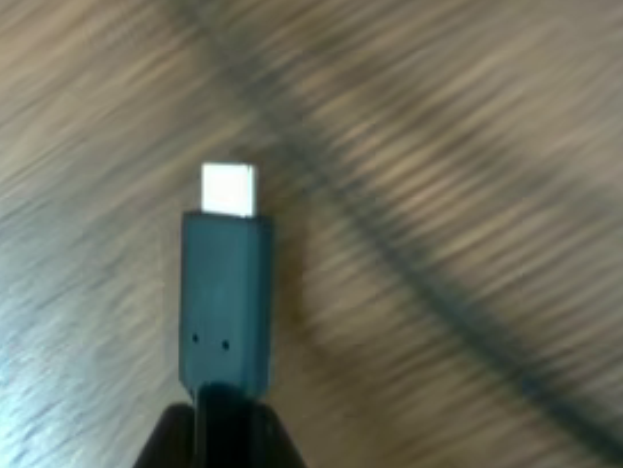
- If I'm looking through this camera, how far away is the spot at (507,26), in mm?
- 99 millimeters.
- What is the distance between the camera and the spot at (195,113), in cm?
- 10.3 centimeters.
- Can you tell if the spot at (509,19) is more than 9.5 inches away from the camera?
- No.
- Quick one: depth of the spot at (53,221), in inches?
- 4.1 inches.
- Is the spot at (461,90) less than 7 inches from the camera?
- Yes.
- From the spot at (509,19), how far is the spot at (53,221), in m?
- 0.069 meters.
